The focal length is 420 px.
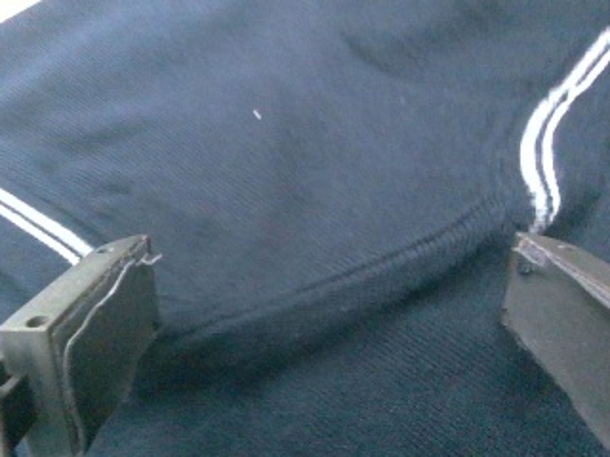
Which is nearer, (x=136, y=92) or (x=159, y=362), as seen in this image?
(x=159, y=362)

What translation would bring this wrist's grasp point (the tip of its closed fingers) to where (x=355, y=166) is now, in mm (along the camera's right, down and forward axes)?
(13, -30, 35)

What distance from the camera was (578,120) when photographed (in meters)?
0.14

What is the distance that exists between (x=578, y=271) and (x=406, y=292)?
0.04 meters

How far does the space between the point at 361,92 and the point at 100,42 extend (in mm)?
115

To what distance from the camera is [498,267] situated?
119mm

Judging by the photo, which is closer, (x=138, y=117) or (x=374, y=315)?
(x=374, y=315)

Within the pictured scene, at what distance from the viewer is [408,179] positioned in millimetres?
140

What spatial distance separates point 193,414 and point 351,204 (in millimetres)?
77

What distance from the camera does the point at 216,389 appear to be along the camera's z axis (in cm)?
10.6

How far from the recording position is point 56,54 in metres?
0.17

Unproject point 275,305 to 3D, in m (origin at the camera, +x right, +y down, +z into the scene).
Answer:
(-0.008, 0.020, 0.106)

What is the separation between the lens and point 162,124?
159 mm

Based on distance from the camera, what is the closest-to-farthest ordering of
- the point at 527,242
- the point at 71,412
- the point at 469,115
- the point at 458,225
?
the point at 71,412 → the point at 527,242 → the point at 458,225 → the point at 469,115

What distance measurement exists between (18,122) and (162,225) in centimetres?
8.4

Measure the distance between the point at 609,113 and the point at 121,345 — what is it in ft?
0.55

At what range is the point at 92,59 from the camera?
172 millimetres

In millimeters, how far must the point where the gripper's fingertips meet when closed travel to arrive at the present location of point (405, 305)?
26

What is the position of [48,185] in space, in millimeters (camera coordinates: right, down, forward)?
(-91, -15, 143)

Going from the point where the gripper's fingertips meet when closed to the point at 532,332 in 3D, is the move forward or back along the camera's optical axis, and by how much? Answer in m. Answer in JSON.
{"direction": "back", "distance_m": 0.022}

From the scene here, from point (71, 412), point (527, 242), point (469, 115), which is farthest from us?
point (469, 115)

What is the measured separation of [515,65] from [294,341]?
142mm

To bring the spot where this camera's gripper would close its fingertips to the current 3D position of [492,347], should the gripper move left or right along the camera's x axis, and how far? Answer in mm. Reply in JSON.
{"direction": "right", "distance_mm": 42}

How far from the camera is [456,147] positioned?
0.486ft

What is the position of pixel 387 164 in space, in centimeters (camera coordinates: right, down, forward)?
(2.9, -2.3, 14.8)

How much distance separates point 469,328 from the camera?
0.11 metres

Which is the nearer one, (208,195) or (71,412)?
(71,412)
